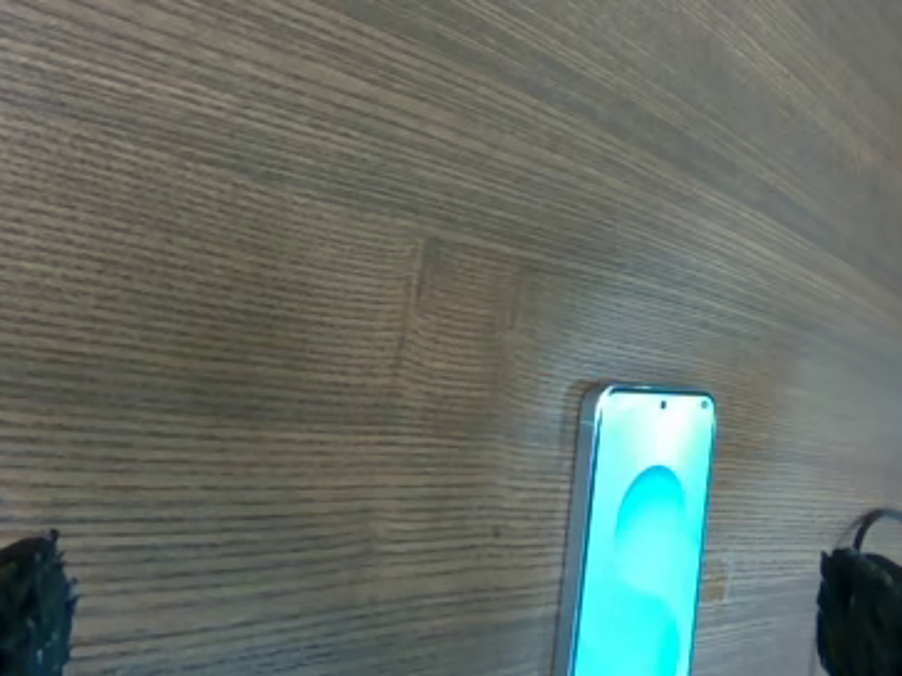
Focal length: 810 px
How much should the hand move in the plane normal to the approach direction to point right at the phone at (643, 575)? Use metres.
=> Shift 0.061 m right and 0.126 m down.
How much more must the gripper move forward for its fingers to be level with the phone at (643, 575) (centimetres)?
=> The phone at (643, 575): 12.9 cm.
